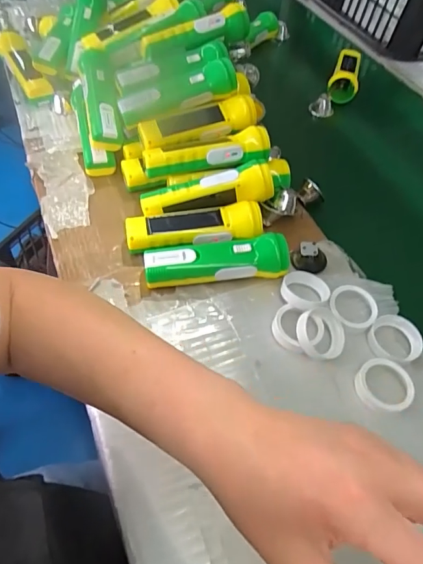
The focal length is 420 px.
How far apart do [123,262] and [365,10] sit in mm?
864

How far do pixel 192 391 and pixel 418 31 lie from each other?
95.8 centimetres

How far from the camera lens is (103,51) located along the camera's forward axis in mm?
611

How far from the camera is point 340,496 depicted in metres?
0.193

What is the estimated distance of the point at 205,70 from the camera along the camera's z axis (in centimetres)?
54.8

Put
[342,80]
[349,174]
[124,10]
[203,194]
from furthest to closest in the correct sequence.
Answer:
[349,174]
[342,80]
[124,10]
[203,194]

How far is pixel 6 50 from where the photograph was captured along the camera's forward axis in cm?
70.6

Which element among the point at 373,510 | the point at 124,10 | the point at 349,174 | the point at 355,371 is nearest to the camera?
the point at 373,510

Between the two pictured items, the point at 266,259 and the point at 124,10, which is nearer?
the point at 266,259

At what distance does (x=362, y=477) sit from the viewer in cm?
19.6

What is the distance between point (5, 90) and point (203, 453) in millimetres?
1981

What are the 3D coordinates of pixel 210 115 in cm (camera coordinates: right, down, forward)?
(-0.2, -23.5, 57.9)

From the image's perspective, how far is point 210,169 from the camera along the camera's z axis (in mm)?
533

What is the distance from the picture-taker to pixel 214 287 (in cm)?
48.7

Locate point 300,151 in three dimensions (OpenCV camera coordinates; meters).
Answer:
(0.235, -0.347, 1.102)

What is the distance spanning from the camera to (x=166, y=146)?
0.533 meters

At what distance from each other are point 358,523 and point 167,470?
0.215m

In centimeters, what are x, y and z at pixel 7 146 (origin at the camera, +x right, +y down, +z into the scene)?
(-87.1, -58.0, 171.8)

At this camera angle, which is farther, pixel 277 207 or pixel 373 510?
pixel 277 207

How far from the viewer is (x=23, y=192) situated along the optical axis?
6.065 ft

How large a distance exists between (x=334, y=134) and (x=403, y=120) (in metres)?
0.158

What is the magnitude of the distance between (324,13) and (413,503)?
1.176 metres
